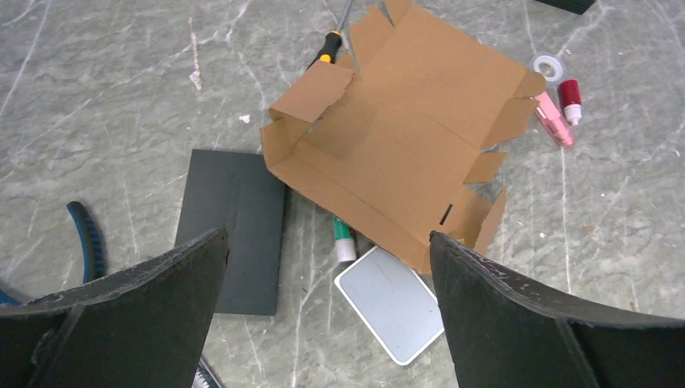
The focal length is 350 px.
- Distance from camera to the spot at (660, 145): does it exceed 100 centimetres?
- No.
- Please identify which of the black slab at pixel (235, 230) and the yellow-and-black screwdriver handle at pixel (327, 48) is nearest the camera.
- The black slab.
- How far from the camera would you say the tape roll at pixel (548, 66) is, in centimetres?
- Around 45.8 centimetres.
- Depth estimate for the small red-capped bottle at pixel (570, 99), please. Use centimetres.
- Around 42.9 centimetres.
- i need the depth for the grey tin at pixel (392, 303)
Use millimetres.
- Around 335 millimetres.
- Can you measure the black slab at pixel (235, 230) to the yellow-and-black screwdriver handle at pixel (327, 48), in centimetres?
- Around 23.7 centimetres.
